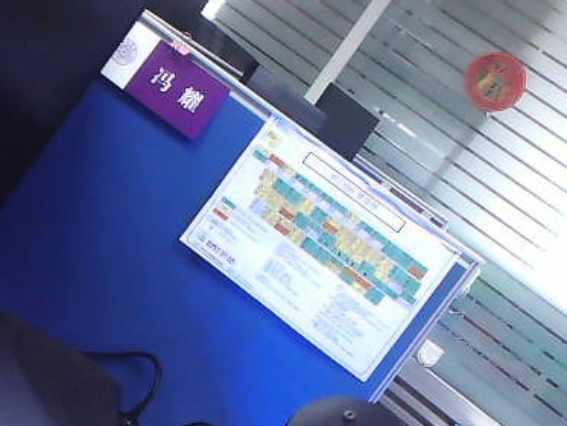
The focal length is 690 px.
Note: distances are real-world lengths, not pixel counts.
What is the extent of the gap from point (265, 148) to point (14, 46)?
0.343m

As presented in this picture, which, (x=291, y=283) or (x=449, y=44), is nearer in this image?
(x=291, y=283)

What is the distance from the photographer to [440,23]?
1907 mm

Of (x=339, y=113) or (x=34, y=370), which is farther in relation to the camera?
(x=339, y=113)

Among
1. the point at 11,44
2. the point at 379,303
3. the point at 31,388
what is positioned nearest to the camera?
the point at 31,388

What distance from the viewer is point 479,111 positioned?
189.3 centimetres

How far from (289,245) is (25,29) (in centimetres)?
39.9

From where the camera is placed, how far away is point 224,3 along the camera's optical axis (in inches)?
79.47

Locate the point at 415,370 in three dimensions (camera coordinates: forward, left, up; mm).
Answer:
(1866, -356, -423)

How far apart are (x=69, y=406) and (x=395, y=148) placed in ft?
5.195

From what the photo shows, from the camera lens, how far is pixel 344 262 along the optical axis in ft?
2.717

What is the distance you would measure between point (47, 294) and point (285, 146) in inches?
14.06

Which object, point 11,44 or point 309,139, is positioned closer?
point 11,44

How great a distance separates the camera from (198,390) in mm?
865

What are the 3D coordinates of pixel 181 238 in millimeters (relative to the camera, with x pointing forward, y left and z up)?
(859, 126, -31)

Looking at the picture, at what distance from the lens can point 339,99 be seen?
1.693 meters

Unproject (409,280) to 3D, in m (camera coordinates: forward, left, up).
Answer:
(0.816, -0.150, -0.080)

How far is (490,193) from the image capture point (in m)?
1.892

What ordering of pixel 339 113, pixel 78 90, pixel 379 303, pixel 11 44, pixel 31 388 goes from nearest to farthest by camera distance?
pixel 31 388 → pixel 11 44 → pixel 78 90 → pixel 379 303 → pixel 339 113

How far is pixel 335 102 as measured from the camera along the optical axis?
1691 millimetres

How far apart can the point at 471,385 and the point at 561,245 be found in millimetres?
453

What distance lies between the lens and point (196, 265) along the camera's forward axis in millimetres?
859

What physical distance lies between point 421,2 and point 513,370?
1.047m
